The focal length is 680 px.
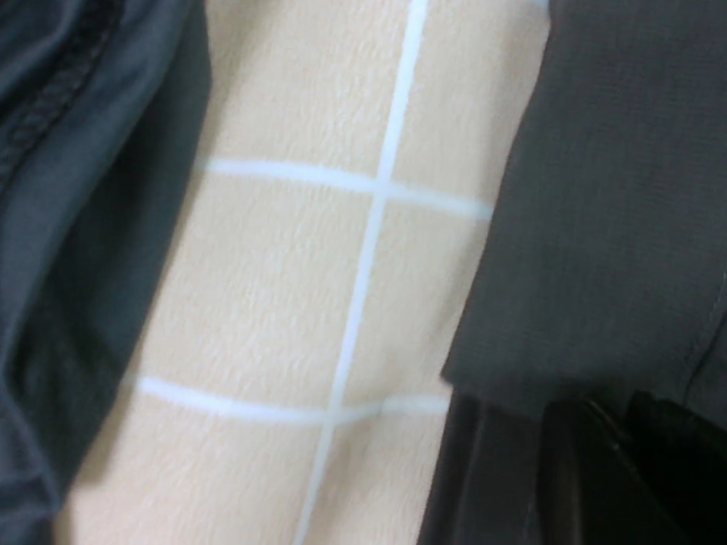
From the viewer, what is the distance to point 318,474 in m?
0.115

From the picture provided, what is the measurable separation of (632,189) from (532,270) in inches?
0.94

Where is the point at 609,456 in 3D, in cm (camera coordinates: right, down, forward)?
(3.3, 2.5, 9.2)

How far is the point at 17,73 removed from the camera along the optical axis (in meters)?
0.096

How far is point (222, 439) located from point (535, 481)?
0.199ft

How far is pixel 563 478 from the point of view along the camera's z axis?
0.102 m

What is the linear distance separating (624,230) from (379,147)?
0.048m

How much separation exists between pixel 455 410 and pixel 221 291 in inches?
1.92

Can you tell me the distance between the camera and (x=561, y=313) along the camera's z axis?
125mm

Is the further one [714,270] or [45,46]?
[714,270]

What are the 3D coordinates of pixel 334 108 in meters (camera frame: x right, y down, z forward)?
(-0.005, -0.026, 0.111)

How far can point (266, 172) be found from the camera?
0.110 metres

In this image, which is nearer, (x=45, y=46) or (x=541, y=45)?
(x=45, y=46)

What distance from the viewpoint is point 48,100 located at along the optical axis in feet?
0.323

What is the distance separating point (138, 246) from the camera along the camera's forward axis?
0.106 metres

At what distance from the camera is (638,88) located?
0.414 feet

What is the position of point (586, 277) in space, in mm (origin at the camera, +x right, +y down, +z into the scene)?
(40, 1, 125)

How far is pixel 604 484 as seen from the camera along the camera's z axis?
0.085 m

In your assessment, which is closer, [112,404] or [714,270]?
[112,404]
